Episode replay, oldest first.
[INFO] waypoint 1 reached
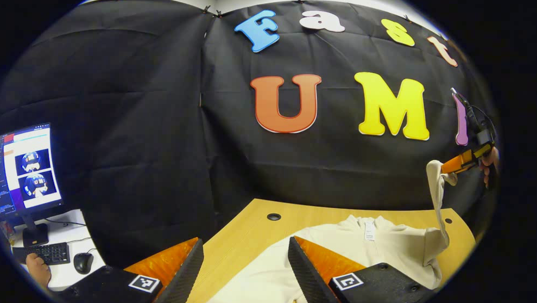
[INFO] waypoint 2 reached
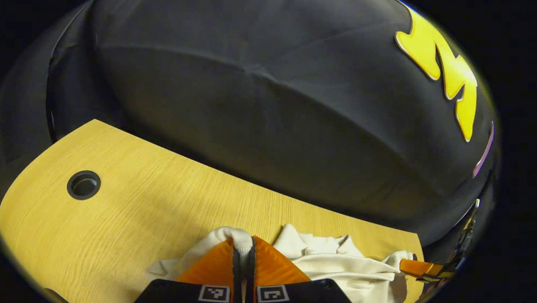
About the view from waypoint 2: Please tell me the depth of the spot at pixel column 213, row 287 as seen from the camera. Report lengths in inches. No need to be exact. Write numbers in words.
Two inches
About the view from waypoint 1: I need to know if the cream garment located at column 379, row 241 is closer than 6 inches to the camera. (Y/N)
N
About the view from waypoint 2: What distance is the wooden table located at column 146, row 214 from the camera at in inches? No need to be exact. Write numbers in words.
Seven inches
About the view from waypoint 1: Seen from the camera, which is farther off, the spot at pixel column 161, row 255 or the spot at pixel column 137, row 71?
The spot at pixel column 137, row 71
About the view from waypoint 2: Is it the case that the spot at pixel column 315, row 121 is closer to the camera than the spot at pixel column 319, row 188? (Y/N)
Y
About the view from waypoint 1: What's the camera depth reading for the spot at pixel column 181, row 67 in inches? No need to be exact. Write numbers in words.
Twenty-seven inches
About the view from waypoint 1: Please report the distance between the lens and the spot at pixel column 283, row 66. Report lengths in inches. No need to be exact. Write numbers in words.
Twenty-eight inches
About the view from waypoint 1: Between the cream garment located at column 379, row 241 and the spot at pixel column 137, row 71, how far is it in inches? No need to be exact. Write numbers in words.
Forty-four inches
